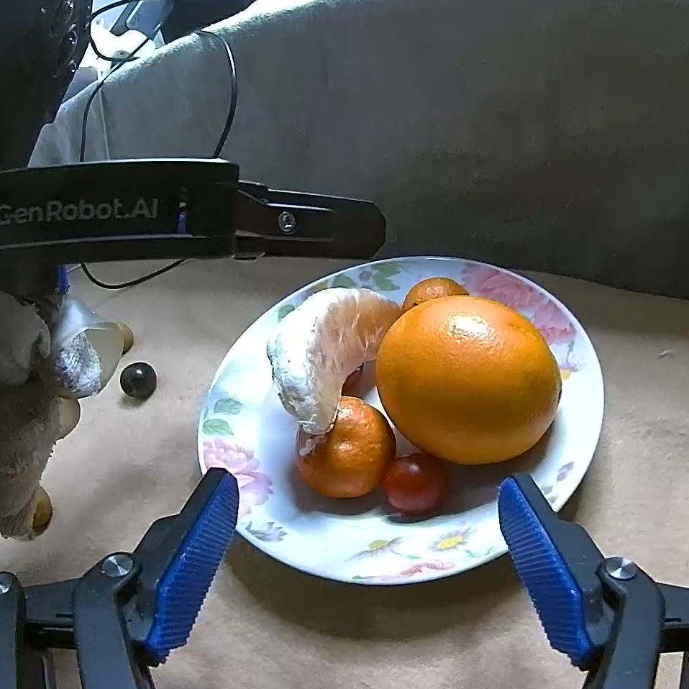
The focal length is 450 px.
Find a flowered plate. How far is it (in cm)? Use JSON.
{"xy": [339, 539], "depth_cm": 15.3}
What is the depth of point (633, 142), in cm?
17.6
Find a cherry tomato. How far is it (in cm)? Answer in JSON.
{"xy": [416, 481], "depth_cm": 16.0}
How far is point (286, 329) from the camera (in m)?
0.166
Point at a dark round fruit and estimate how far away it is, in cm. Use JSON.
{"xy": [139, 380], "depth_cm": 25.5}
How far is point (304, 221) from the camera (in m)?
0.117
